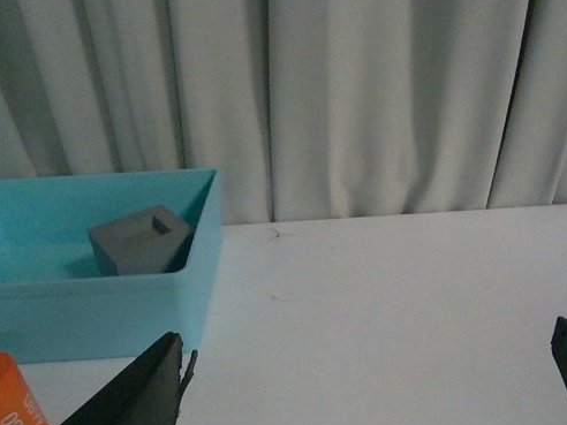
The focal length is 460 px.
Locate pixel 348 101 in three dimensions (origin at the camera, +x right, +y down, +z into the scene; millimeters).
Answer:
(83, -141, 587)

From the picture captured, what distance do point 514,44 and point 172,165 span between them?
455mm

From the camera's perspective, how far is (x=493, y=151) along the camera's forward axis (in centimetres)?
62.0

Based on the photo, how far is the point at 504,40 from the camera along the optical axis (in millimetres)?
542

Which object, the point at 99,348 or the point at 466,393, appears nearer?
the point at 466,393

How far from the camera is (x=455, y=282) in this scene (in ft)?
1.713

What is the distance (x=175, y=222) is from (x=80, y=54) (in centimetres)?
23.4

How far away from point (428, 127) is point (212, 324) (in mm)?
380

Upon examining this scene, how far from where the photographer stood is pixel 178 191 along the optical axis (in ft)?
2.007

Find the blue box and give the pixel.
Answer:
(60, 298)

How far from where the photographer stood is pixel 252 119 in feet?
1.964

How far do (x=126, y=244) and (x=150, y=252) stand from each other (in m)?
0.035

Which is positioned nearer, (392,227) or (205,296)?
(205,296)

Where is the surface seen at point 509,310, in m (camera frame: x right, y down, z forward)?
(0.244, 0.106, 0.475)

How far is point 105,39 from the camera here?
54.2 centimetres

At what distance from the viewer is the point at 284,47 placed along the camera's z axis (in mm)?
537

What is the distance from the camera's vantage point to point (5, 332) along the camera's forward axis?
0.431 m

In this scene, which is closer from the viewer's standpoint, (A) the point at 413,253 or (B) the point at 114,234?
(B) the point at 114,234
